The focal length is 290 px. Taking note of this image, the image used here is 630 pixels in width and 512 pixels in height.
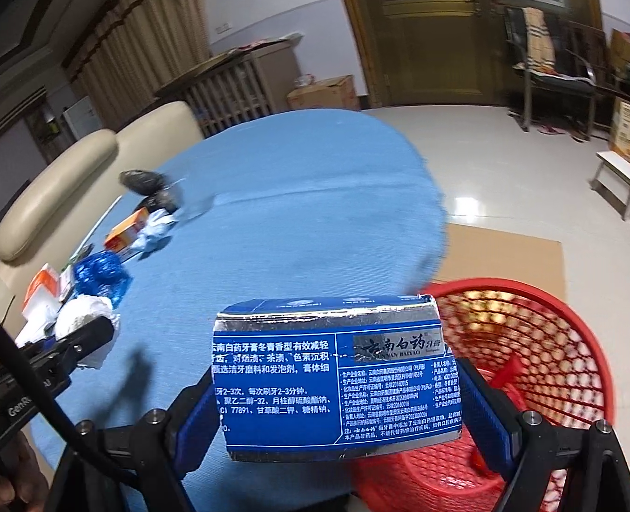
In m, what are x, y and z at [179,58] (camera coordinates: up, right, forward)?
(2.182, -1.531, 2.327)

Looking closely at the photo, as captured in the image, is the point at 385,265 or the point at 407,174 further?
the point at 407,174

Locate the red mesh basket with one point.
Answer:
[545, 367]

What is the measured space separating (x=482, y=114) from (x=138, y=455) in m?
2.504

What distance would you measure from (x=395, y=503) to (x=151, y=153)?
42.74 inches

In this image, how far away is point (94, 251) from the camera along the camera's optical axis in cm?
51.0

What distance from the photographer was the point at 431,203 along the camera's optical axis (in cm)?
28.1

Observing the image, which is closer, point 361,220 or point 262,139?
point 361,220

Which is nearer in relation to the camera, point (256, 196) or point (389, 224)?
point (389, 224)

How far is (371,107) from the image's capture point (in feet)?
7.721

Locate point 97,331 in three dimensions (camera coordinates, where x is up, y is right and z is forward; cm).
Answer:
(-4.7, -15.1, 15.0)

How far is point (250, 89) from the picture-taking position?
1.883m

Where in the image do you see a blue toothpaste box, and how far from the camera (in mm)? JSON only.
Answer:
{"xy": [336, 377], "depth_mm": 89}

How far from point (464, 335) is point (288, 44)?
103.64 inches

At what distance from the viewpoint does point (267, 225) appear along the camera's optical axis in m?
0.318

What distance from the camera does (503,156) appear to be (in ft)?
4.340

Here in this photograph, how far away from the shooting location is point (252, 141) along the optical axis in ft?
1.900

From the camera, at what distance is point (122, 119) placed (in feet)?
10.047

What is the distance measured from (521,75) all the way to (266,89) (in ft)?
6.098
